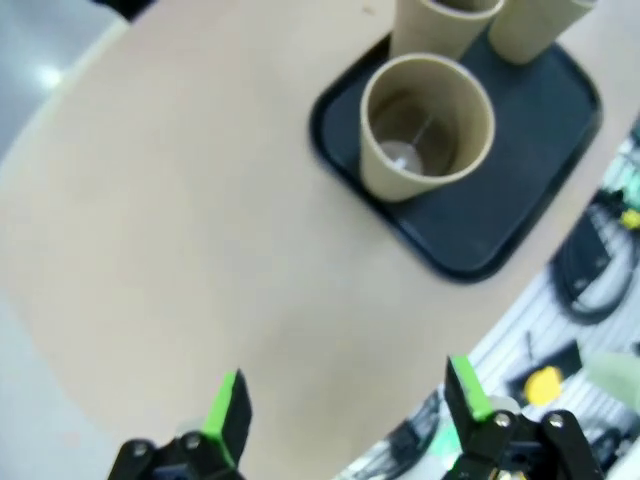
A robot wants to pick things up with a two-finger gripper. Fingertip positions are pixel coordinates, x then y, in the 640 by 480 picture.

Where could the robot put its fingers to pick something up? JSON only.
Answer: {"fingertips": [[437, 168], [462, 191]]}

